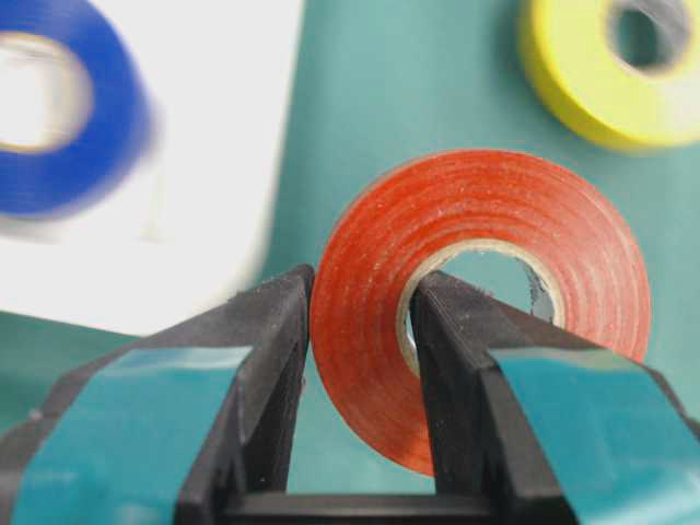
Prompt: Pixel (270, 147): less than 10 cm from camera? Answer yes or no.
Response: No.

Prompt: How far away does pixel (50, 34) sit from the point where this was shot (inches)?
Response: The depth is 8.3 in.

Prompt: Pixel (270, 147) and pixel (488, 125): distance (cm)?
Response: The distance is about 8.8 cm.

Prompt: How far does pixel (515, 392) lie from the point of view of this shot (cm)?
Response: Roughly 8.3 cm.

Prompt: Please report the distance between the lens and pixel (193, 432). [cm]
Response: Roughly 7.8 cm from the viewpoint.

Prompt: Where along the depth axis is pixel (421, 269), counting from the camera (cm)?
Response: About 13.5 cm from the camera.

